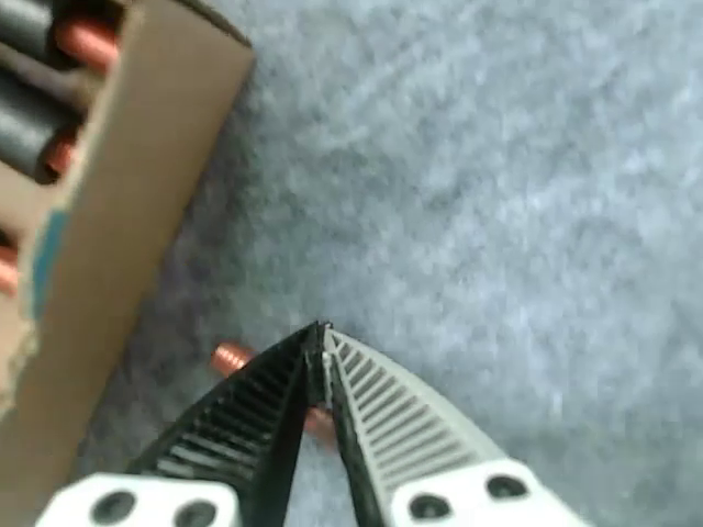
How far from the camera would you say point x=238, y=73 is? Answer: From the lens, point x=238, y=73 is about 0.103 meters away.
The copper bolt at x=232, y=356 — depth? Answer: Along the camera's viewing axis, the copper bolt at x=232, y=356 is 0.123 meters out.
The cardboard box at x=122, y=187 is it farther from camera than point x=314, y=484? Write 1 for yes and 0 for no. Answer: 0
Camera distance of point x=453, y=143? Answer: Point x=453, y=143 is at a depth of 0.109 meters.
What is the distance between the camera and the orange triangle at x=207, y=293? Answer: There isn't an orange triangle in this view.
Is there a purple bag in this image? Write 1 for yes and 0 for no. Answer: 0
